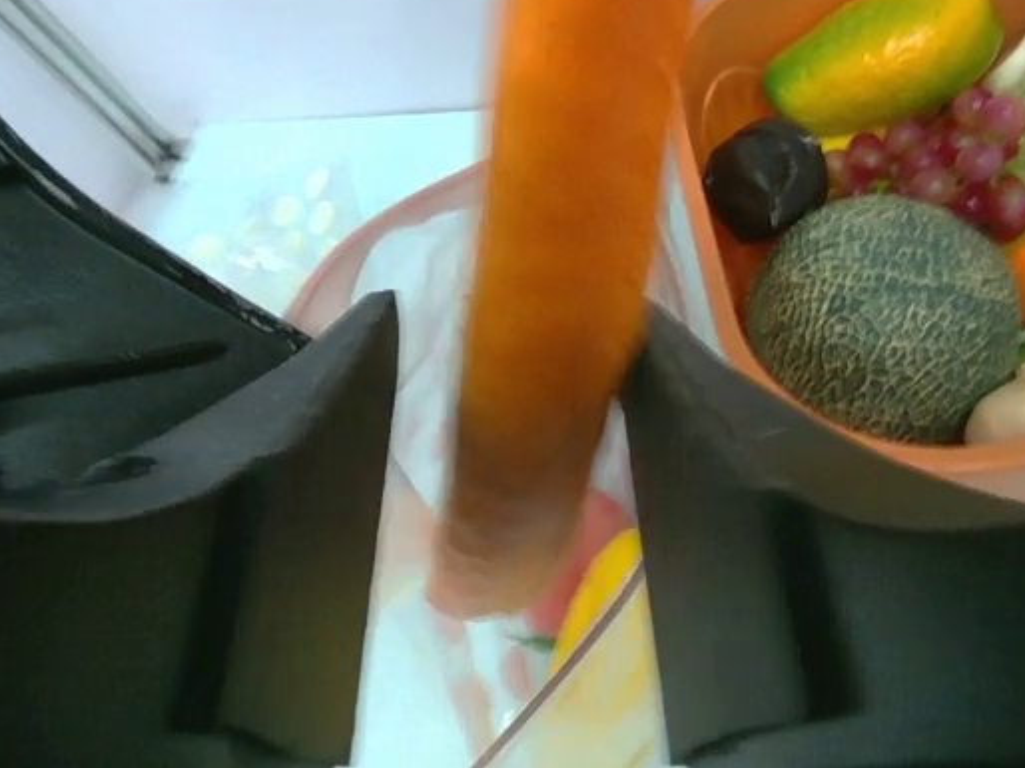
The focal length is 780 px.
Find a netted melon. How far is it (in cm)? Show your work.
Pixel: (882, 306)
Edge pixels: (776, 245), (997, 384)
Size in pixels = sqrt((997 - 776)^2 + (384 - 245)^2) = 261 px
Real size: about 10.6 cm
Depth = focal length * real size / size in pixels = 780 * 10.6 / 261 = 31.7 cm
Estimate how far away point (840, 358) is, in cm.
32.0
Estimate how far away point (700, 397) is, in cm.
9.2
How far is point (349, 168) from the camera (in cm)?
63.5
